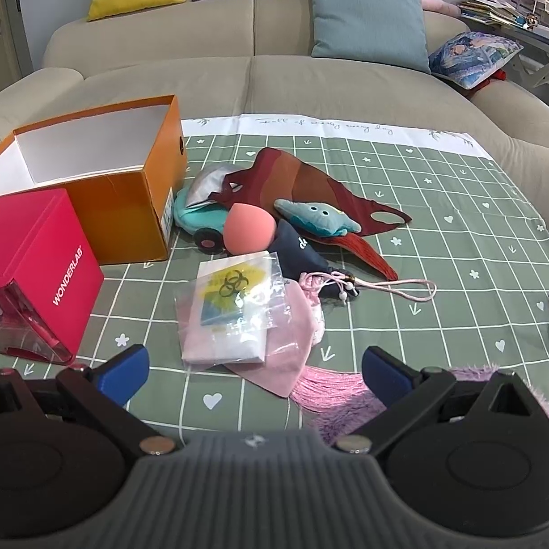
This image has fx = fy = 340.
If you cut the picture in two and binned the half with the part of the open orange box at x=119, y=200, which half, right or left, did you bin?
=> Left
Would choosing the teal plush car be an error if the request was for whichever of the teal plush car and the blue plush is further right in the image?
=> Yes
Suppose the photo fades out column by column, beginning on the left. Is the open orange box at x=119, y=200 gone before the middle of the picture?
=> Yes
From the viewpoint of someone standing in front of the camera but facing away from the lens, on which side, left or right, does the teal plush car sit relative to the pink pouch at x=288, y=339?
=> Left
